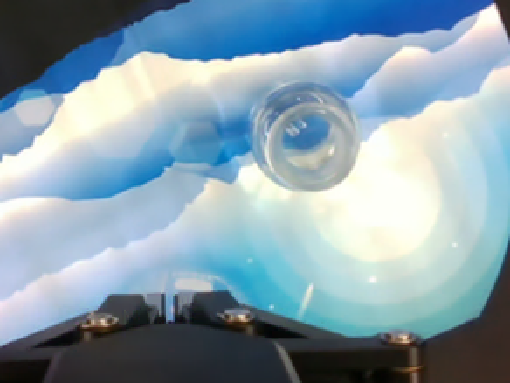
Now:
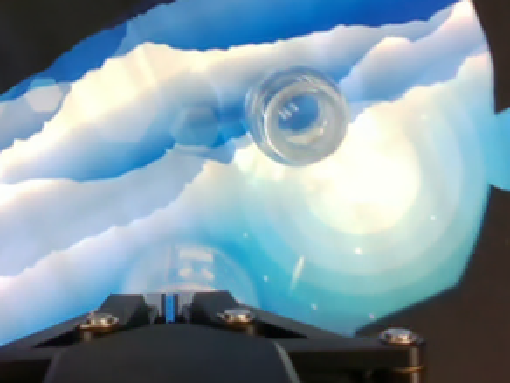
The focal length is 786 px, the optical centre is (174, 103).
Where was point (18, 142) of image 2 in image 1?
[7, 157]
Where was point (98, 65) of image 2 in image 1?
[93, 76]
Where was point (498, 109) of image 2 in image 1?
out of view
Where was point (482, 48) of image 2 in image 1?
[509, 59]
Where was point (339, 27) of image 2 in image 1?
[353, 36]
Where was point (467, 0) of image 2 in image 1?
[492, 8]
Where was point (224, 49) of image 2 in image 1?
[228, 60]
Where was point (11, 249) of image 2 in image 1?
[0, 271]
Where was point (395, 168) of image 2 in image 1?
[412, 189]
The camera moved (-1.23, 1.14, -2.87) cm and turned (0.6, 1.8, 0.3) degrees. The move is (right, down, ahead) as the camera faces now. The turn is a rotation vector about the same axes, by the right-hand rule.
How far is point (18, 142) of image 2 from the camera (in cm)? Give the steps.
Same point in image 1: (7, 157)
Lens distortion: small
With the camera's turn undone = (7, 157) rotated by (-0.6, -1.8, -0.3) degrees = (-19, 167)
Shift in x = -19 − 18 = -37 px
Pixels from centre = -19 − 174 = -193 px
Depth = (focal length × move right − pixels from centre × move ahead) ÷ shift = (786 × (-1.23) − (-193) × (-2.87)) ÷ (-37) = (-966.78 − 553.91) ÷ (-37) = -1520.69 ÷ (-37) = 41.1 cm
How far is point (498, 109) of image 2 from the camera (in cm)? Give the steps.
Same point in image 1: out of view, so can't triangulate
Depth by eye ≈ 41.0 cm
